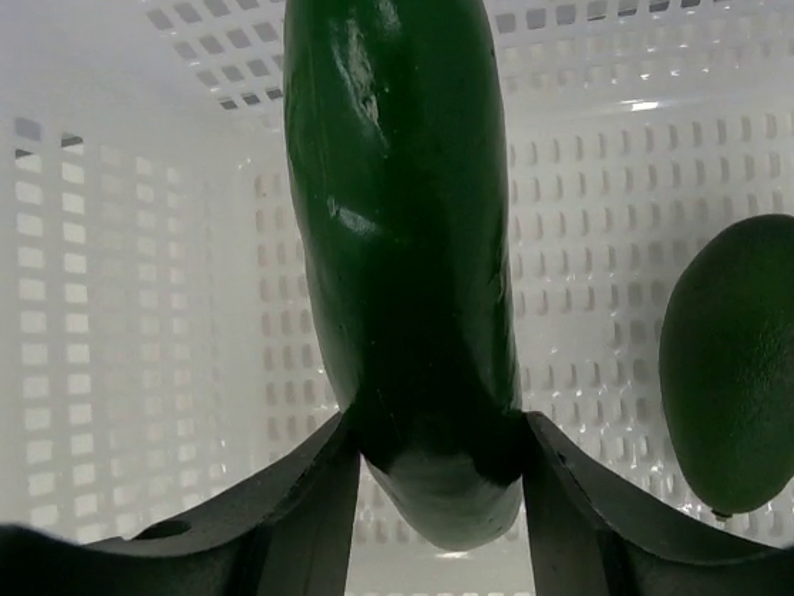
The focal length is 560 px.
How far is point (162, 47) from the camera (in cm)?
19.5
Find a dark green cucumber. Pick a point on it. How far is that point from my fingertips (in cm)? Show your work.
Where the fingertips would meet: at (441, 422), depth ≈ 14.9 cm
Dark green cucumber: at (393, 105), depth ≈ 8.0 cm
Forward = object depth − fingertip depth = 8.0 − 14.9 = -6.9 cm
Right of the fingertips ≈ -0.5 cm
Down from the fingertips ≈ -5.5 cm
Straight-line distance = √(forward² + right² + down²) = √((-6.9)² + (-0.5)² + (-5.5)²) = 8.8 cm
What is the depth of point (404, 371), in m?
0.105
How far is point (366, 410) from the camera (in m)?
0.114
